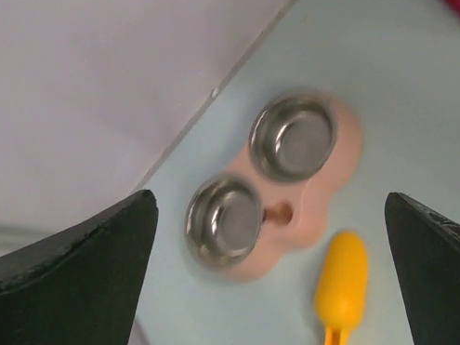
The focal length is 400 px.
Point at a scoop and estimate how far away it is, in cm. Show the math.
Position in the image: (340, 296)
Opposite edges: (315, 300), (364, 305)
Size in the image = √((364 − 315)² + (305 − 300)²) = 49 px
Actual size ≈ 5.9 cm
Distance from the camera = focal length × actual size ÷ size in the image = 400 × 5.9 ÷ 49 = 48.2 cm
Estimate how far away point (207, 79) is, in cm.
69.7
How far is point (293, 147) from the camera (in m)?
0.59
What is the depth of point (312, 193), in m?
0.52
